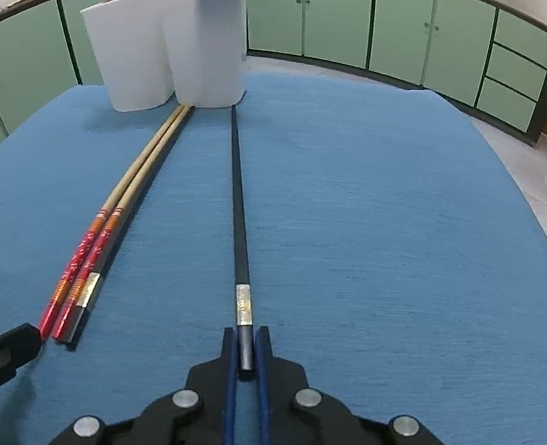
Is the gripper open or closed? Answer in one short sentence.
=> The gripper is nearly closed, with only a narrow gap between its fingers.
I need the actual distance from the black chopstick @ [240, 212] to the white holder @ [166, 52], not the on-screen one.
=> Roughly 19.3 cm in a straight line.
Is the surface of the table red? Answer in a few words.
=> No, it's blue.
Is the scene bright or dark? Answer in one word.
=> Bright
